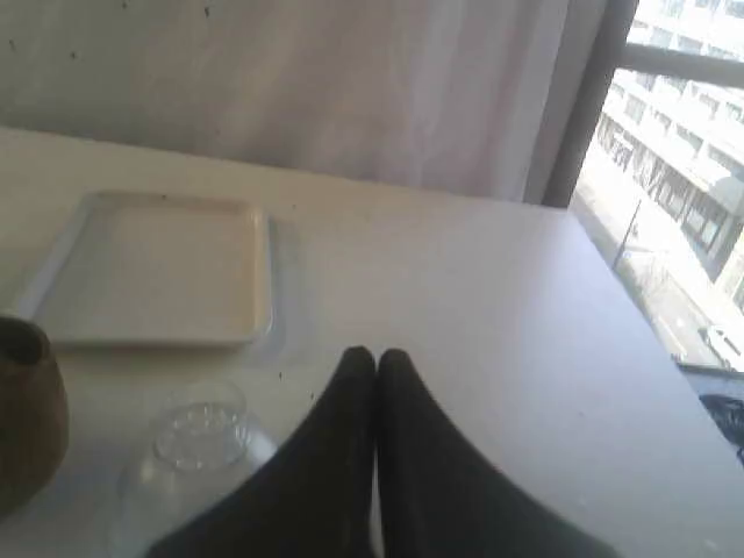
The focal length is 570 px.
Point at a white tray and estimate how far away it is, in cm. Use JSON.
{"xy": [158, 267], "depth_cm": 50.2}
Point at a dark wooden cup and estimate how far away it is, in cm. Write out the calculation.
Pixel: (24, 406)
Endpoints: (34, 326), (34, 494)
Size in the image = 494 - 326 = 168 px
Physical size ≈ 8.4 cm
Distance from the camera = focal length × physical size / size in the image = 570 × 8.4 / 168 = 28.5 cm
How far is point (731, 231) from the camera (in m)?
1.377
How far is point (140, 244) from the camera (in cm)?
53.4
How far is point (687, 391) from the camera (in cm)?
45.3
